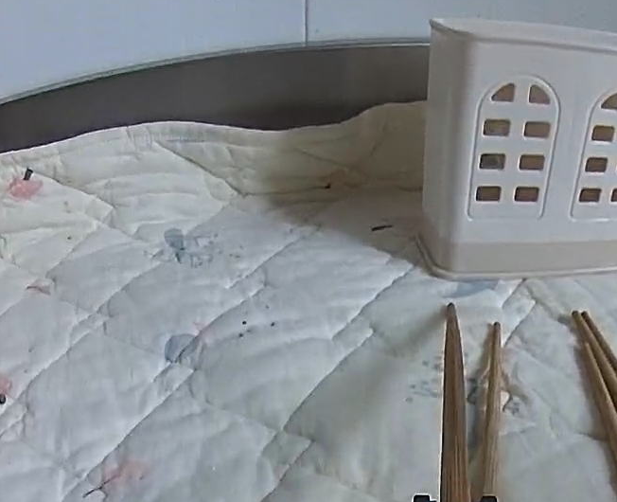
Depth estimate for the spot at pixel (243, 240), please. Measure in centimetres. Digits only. 39.0
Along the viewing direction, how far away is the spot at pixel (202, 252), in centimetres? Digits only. 37.9
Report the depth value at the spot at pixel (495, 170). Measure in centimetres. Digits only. 30.3
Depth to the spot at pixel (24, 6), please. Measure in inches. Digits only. 14.6
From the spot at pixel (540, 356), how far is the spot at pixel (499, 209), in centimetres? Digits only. 9.1
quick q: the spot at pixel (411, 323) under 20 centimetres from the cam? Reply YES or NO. NO
